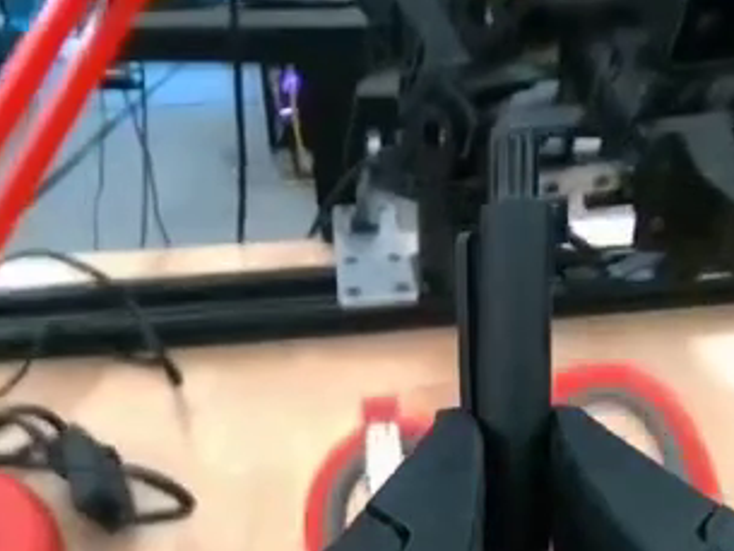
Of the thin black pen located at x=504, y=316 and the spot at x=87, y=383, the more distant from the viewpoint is the spot at x=87, y=383.
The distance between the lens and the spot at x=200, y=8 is 104.7 cm.
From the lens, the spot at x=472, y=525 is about 6.9 cm away.
